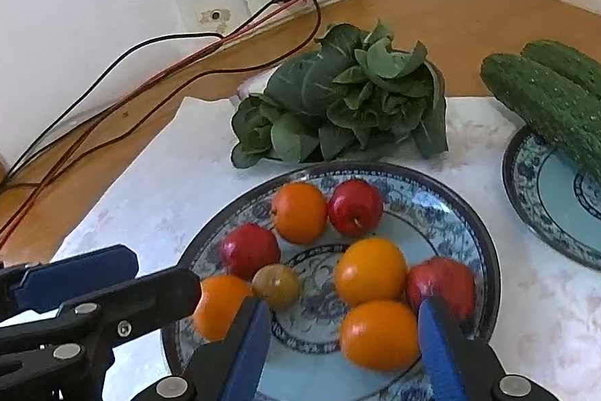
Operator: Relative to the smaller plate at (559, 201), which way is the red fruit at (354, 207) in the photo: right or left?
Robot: Left.
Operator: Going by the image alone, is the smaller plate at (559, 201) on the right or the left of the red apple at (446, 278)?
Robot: Right.
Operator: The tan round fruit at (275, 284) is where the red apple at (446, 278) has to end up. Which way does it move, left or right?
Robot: Left.
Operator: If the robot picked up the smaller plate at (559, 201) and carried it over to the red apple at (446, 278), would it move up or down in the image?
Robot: Down.
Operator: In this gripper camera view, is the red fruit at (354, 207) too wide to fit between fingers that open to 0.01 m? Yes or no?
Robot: Yes.
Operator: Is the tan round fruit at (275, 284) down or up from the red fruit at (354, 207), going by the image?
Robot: Down.
